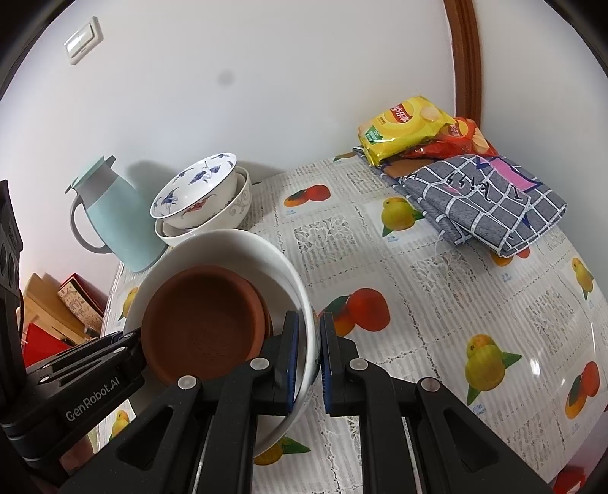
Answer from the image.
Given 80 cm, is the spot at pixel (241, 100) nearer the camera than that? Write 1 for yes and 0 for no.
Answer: 1
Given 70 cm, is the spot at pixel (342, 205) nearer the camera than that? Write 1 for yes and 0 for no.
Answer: 1
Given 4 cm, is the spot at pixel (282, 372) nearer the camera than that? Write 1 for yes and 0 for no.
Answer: 0
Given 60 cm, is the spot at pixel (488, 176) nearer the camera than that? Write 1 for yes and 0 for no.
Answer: 1
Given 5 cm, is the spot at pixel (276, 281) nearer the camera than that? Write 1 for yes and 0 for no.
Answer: 0
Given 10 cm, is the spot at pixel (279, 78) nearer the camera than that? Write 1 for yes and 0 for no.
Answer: 0
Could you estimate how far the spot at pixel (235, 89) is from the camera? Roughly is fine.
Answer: 34 cm
